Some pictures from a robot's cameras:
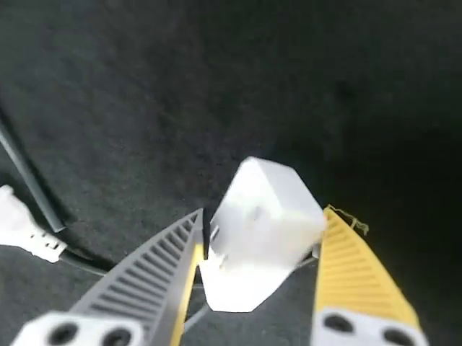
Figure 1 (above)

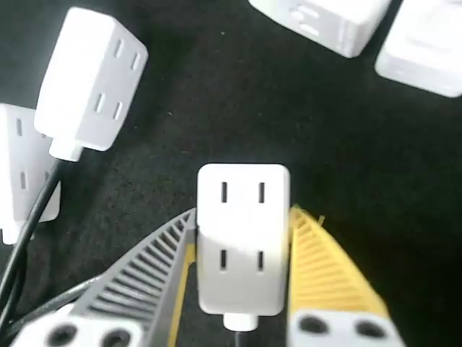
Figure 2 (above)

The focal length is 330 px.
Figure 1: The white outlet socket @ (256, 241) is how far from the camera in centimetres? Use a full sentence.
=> The range from the camera to the white outlet socket @ (256, 241) is 10.5 cm.
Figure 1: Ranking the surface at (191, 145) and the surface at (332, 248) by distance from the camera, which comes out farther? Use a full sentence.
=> Given the surface at (191, 145) and the surface at (332, 248), the farther one from the lens is the surface at (191, 145).
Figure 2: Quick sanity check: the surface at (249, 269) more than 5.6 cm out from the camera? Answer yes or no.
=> yes
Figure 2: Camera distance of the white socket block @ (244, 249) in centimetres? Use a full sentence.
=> The distance from the camera to the white socket block @ (244, 249) is 10.5 cm.
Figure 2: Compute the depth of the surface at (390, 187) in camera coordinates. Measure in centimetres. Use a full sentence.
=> The picture puts the surface at (390, 187) at a depth of 11.4 cm.
